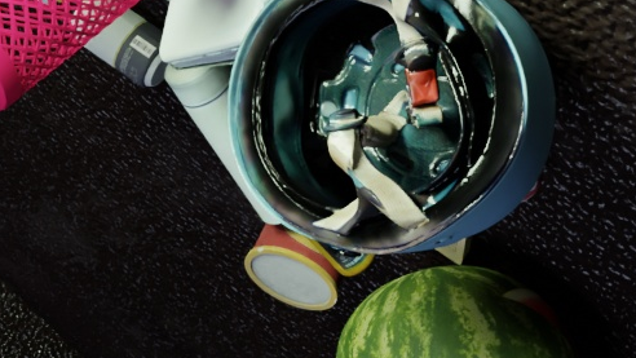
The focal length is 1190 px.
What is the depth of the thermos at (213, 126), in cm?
130.8
